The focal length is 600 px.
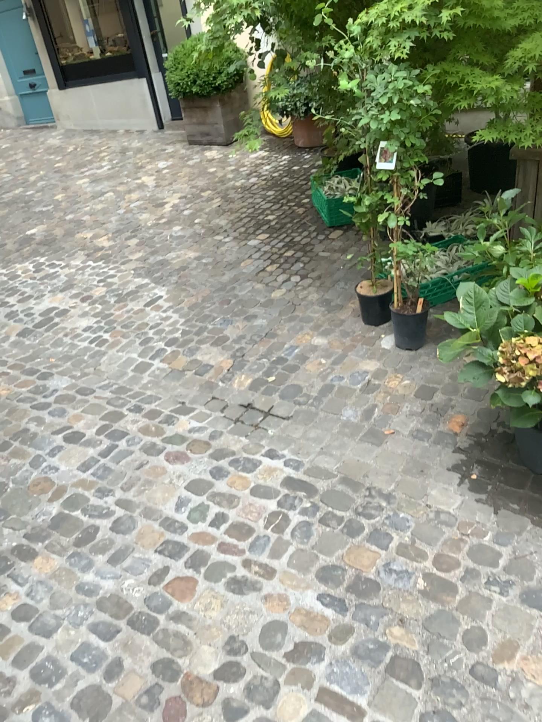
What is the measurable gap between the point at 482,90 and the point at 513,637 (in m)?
1.99

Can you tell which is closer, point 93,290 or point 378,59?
point 378,59

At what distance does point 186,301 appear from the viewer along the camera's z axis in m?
3.74

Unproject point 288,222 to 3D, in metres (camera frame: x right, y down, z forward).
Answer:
(0.14, -1.01, 4.69)

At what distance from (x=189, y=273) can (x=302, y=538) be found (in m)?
2.48

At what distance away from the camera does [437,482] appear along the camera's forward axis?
2.19m

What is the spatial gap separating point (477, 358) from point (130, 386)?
1718 mm

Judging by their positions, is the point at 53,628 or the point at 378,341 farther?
the point at 378,341

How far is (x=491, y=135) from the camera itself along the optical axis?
8.46ft

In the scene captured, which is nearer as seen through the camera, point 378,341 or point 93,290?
point 378,341

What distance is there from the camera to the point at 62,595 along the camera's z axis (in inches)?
76.4

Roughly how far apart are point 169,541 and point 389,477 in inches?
32.6

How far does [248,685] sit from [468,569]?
73 cm

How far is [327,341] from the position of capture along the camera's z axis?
123 inches

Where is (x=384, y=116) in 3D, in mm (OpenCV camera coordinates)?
(458, -954, 2426)

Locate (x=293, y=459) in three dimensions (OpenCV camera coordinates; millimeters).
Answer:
(94, 421, 2387)

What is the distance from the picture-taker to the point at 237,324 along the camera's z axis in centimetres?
341

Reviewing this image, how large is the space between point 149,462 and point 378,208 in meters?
1.62

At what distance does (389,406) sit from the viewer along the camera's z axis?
2.62 m

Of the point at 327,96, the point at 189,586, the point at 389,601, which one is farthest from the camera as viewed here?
the point at 327,96

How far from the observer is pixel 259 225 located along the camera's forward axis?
4715 mm

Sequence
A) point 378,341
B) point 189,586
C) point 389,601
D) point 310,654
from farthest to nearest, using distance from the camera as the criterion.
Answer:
point 378,341 > point 189,586 > point 389,601 > point 310,654

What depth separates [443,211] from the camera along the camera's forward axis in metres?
4.33
